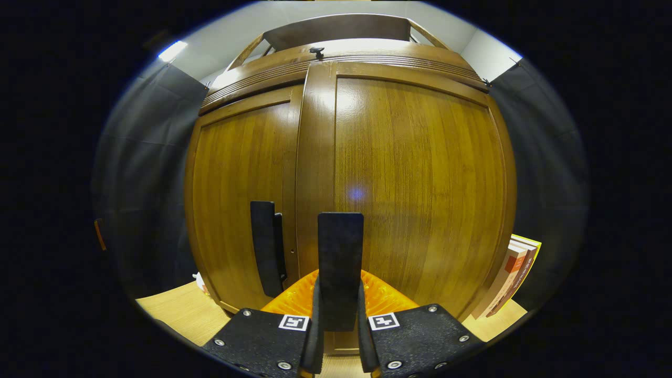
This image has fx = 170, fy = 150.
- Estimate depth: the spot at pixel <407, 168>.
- ~15.0 cm
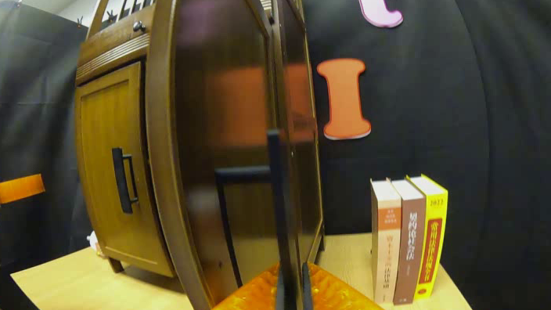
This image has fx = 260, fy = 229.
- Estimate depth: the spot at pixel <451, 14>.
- ~63.4 cm
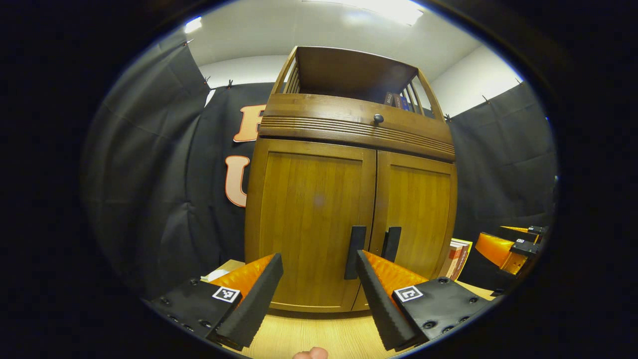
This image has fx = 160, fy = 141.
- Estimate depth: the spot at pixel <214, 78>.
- ~86.7 cm
